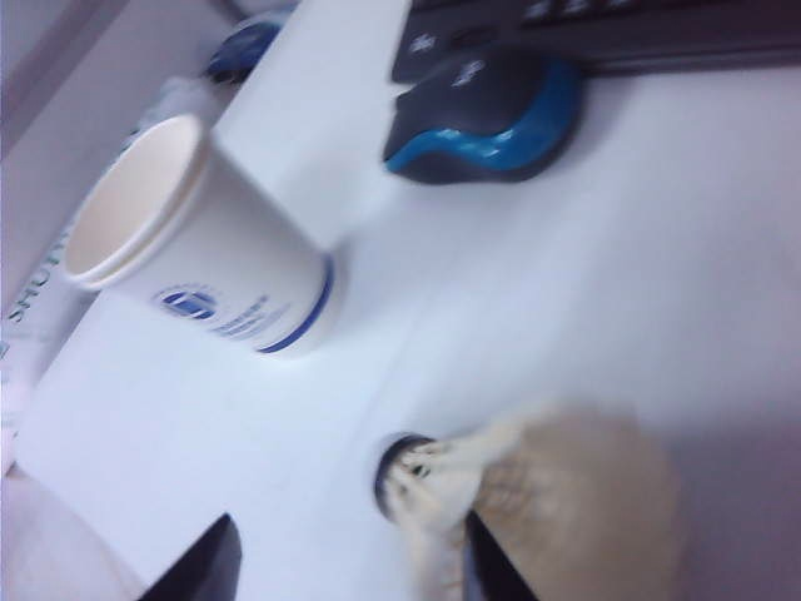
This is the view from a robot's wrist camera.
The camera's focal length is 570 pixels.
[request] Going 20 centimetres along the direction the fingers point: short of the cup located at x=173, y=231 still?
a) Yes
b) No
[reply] b)
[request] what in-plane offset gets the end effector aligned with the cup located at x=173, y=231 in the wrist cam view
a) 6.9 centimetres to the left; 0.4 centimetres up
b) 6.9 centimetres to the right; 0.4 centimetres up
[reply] a)
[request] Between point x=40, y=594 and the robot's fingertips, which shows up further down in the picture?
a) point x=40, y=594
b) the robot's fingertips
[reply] a)
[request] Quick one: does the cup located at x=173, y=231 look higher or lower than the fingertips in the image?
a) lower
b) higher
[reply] b)
